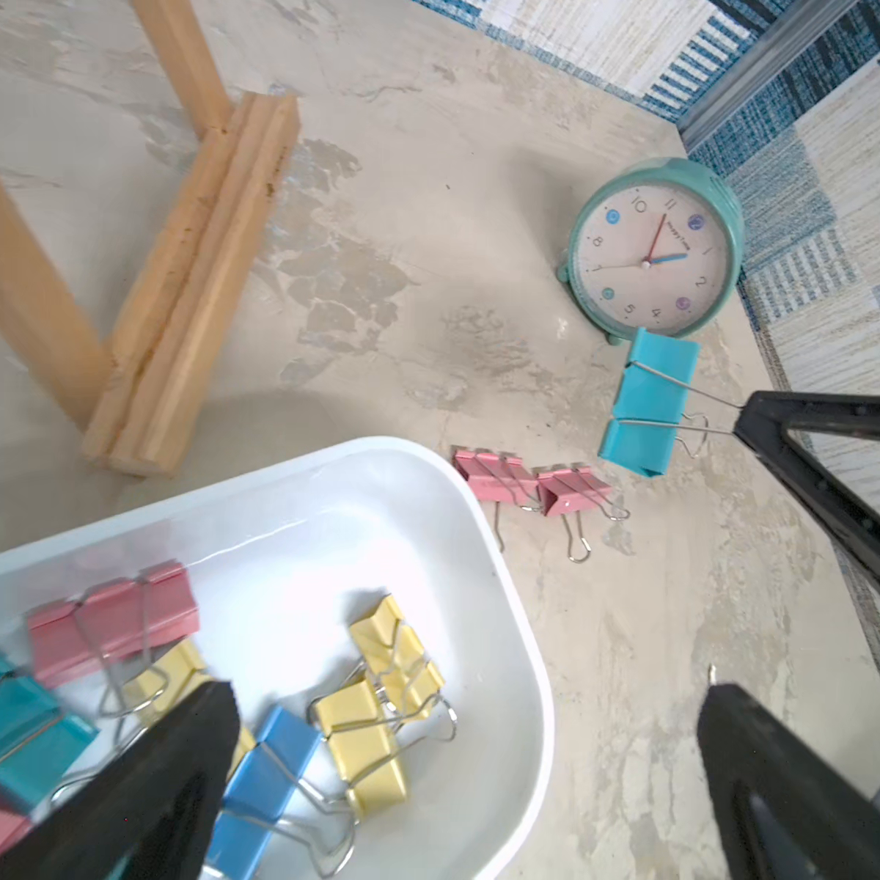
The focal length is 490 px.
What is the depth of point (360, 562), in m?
0.250
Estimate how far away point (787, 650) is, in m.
0.416
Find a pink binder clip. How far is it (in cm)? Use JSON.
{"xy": [123, 609], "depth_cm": 18.3}
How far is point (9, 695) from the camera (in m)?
0.166
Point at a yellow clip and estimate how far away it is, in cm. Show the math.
Position in the image: (411, 680)
Opposite edges: (375, 675), (422, 647)
Size in the image = √((422 − 375)² + (675 − 647)²) = 55 px
True size ≈ 2.6 cm
Depth = focal length × true size / size in the image = 490 × 2.6 / 55 = 23.2 cm
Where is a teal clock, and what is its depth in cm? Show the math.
Position in the image: (651, 267)
Opposite edges: (602, 187), (713, 317)
Size in the image = √((713 − 602)² + (317 − 187)²) = 171 px
True size ≈ 12.0 cm
Depth = focal length × true size / size in the image = 490 × 12.0 / 171 = 34.4 cm
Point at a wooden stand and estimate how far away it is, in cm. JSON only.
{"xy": [127, 386], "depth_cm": 17.8}
